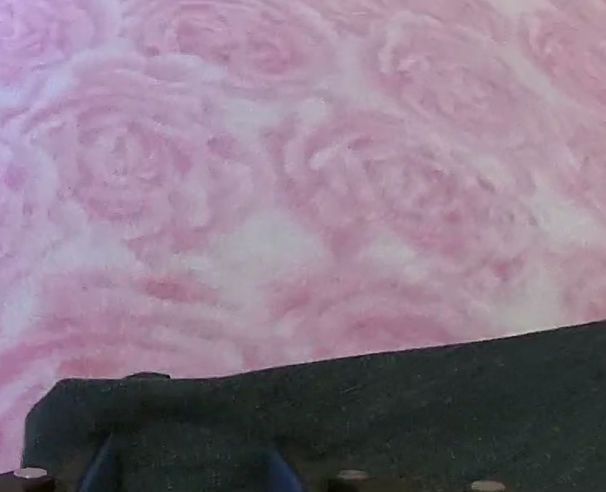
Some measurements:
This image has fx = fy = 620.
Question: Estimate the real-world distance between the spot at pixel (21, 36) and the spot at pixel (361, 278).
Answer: approx. 9.3 inches

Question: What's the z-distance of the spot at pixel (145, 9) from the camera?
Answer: approx. 14.0 inches

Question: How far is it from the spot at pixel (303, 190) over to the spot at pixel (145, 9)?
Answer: approx. 6.7 inches

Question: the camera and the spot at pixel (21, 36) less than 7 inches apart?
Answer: nope

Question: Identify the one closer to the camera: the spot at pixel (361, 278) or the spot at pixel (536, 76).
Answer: the spot at pixel (361, 278)

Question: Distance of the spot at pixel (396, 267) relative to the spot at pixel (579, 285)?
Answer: approx. 4.0 inches

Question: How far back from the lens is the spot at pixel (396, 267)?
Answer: approx. 10.3 inches

